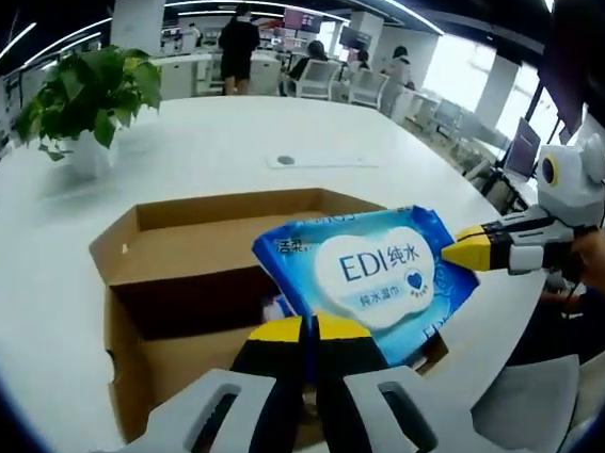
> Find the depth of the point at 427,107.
About 373.5 centimetres.
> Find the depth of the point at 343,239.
About 15.2 centimetres.
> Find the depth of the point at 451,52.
About 314.8 centimetres.
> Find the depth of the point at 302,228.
About 14.6 centimetres.
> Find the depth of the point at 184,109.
About 66.4 centimetres.
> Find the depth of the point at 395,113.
About 347.9 centimetres.
